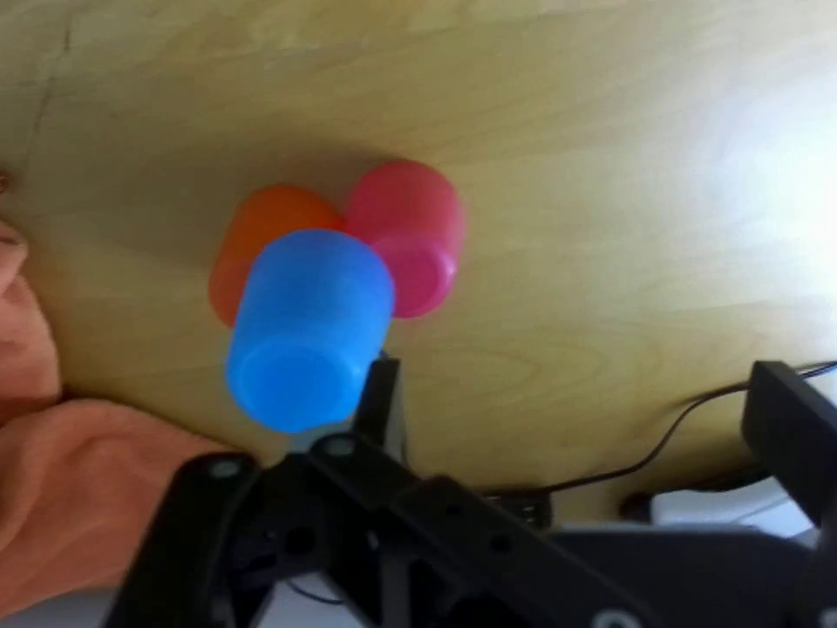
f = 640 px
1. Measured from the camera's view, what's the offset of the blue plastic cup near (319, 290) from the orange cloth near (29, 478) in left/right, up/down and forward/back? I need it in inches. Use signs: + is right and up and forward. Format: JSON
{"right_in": 8.3, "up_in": 4.5, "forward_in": -5.1}
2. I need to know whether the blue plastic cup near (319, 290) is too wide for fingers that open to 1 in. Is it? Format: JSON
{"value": true}
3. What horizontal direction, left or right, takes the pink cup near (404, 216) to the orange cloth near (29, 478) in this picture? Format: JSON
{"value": "left"}
